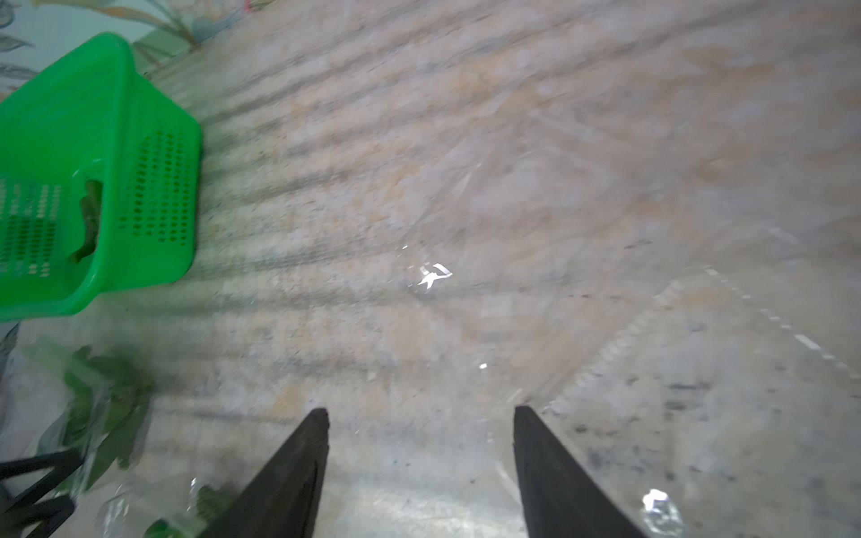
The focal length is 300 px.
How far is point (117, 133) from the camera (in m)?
0.270
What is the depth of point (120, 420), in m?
0.316
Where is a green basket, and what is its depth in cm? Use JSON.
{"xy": [88, 122], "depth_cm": 40.4}
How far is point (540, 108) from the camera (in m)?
0.233
